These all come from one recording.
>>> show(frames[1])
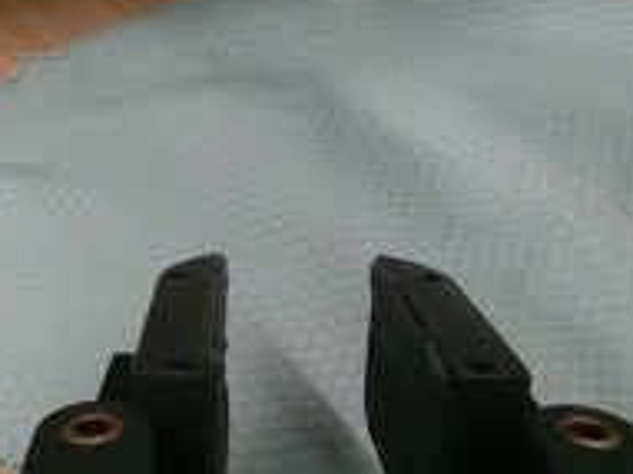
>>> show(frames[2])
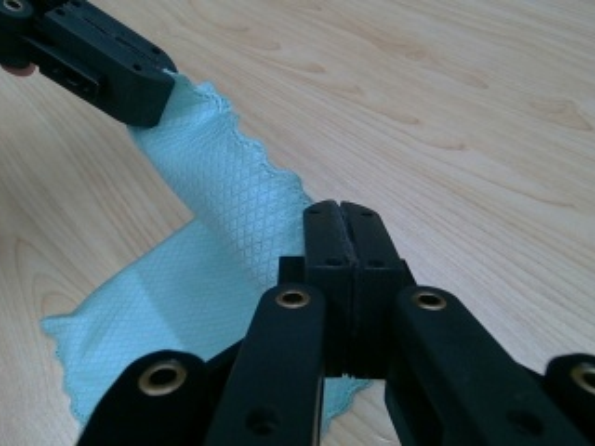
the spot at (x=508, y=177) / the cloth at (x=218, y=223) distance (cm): 17.2
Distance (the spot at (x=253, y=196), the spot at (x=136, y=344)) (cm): 11.3
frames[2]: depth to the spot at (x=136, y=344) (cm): 18.3
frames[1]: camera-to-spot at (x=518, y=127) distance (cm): 16.4
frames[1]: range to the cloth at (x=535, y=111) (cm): 16.7
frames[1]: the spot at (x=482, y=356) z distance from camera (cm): 7.7
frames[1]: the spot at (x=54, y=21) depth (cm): 18.6
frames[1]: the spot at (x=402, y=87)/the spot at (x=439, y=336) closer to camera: spot at (x=439, y=336)
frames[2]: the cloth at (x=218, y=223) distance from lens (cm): 12.3
